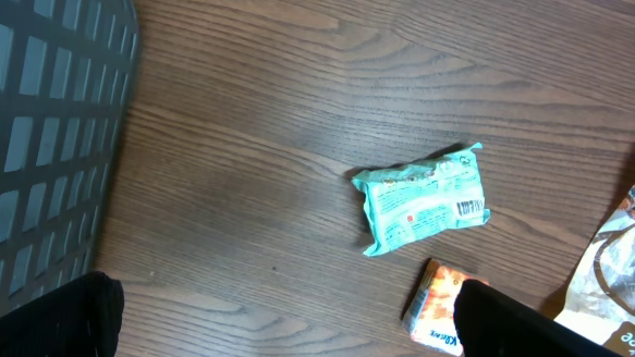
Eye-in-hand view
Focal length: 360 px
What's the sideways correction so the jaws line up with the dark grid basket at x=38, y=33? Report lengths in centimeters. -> left by 11.2 cm
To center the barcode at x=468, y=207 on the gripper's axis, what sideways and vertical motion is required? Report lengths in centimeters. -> right by 16.4 cm, down by 9.9 cm
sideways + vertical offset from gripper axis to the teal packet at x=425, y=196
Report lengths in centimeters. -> right by 12.1 cm, down by 8.7 cm
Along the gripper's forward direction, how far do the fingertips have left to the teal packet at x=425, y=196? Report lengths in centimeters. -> 19.8 cm
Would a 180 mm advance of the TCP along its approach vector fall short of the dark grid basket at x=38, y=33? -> no
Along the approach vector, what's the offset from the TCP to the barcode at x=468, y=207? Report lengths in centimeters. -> 20.0 cm
